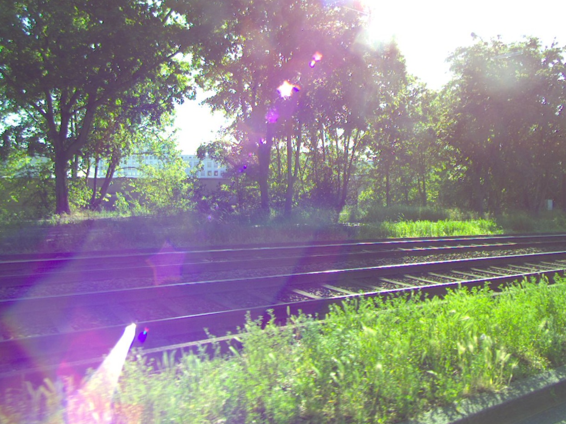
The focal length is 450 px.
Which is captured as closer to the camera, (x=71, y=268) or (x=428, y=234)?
(x=71, y=268)

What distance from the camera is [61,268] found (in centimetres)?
736

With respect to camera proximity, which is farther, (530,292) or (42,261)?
(42,261)

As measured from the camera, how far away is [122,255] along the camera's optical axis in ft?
28.0

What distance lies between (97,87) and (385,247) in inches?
630

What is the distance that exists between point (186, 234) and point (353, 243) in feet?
14.7

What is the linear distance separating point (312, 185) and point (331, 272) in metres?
24.4

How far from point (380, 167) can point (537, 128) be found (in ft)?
36.1

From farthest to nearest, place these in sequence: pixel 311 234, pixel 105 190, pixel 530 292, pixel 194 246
pixel 105 190, pixel 311 234, pixel 194 246, pixel 530 292

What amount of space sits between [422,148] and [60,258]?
34656mm

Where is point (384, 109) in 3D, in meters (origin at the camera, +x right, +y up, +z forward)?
(6.68, 6.63, 30.83)

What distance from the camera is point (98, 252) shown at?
8.60m

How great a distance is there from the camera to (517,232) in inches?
677

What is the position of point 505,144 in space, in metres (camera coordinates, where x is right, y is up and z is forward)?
(14.08, 4.20, 30.71)

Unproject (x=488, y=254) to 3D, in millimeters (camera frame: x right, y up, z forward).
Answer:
(4400, -873, 10455)

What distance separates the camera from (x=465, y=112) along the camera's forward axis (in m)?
31.1

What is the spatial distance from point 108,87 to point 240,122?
607cm

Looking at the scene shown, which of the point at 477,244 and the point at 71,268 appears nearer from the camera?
the point at 71,268

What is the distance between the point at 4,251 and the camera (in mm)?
7802

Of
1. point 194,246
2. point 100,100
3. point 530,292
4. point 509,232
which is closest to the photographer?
point 530,292

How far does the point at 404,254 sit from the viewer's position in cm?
991

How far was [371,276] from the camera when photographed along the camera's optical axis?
26.2 ft

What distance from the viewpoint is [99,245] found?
29.8 ft
